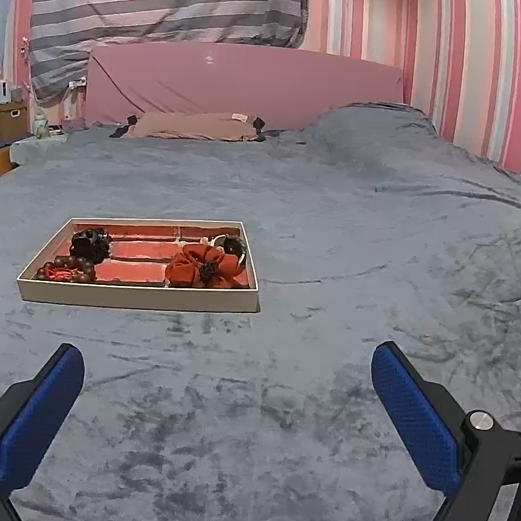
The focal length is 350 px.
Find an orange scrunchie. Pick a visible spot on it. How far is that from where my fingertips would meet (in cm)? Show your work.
Where the fingertips would meet: pixel (227, 344), depth ≈ 12.9 cm
Orange scrunchie: pixel (203, 264), depth ≈ 46.8 cm
Forward = object depth - fingertip depth = 46.8 - 12.9 = 33.9 cm
Right of the fingertips ≈ -2.9 cm
Down from the fingertips ≈ -1.4 cm
Straight-line distance = sqrt(forward^2 + right^2 + down^2) = sqrt(33.9^2 + (-2.9)^2 + (-1.4)^2) = 34.1 cm
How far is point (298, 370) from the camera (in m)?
0.356
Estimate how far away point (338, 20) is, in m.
1.794
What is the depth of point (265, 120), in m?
1.950
